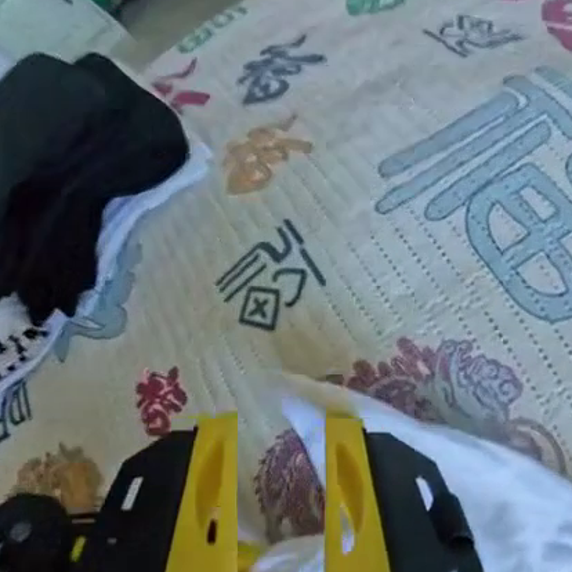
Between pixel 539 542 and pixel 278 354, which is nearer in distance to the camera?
pixel 539 542

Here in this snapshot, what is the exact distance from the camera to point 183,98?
38.5 cm

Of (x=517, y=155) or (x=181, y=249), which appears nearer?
(x=517, y=155)

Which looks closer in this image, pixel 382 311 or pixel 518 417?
pixel 518 417

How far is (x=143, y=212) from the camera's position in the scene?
1.039ft

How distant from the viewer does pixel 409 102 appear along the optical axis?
266mm

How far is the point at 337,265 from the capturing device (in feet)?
0.782

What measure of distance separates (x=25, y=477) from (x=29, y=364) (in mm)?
115

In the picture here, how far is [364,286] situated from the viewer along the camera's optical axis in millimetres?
227

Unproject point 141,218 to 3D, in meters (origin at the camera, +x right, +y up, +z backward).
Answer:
(-0.123, 0.063, -0.334)

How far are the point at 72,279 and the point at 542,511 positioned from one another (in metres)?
0.357

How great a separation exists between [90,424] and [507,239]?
1.093 feet

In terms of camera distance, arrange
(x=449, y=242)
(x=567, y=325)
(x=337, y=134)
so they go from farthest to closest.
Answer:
(x=337, y=134) → (x=449, y=242) → (x=567, y=325)

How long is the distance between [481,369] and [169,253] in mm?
236

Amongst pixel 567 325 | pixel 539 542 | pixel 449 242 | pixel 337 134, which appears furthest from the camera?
pixel 337 134

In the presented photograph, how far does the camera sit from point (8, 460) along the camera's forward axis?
31.9 centimetres

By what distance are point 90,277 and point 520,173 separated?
32.1cm

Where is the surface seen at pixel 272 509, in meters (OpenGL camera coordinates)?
(-0.008, -0.128, -0.199)

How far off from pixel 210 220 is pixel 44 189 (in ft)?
0.399

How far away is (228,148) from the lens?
0.319m

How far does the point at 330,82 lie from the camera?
306 millimetres

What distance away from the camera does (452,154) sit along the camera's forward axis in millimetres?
238

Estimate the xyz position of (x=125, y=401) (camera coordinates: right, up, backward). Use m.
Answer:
(-0.127, -0.083, -0.279)
